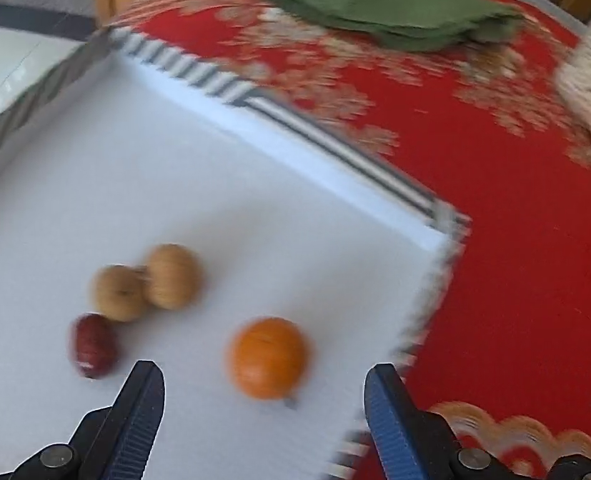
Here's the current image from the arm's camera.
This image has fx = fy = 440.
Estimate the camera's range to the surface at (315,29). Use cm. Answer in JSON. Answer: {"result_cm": 30.1}
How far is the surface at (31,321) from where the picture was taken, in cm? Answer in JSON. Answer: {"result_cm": 17.5}
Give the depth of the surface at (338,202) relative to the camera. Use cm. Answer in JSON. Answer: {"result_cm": 23.4}
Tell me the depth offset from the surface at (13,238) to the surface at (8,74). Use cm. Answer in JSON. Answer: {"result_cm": 95.9}
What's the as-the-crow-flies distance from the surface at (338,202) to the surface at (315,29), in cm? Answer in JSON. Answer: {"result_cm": 15.2}
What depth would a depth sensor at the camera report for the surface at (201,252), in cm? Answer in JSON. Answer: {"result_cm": 20.6}
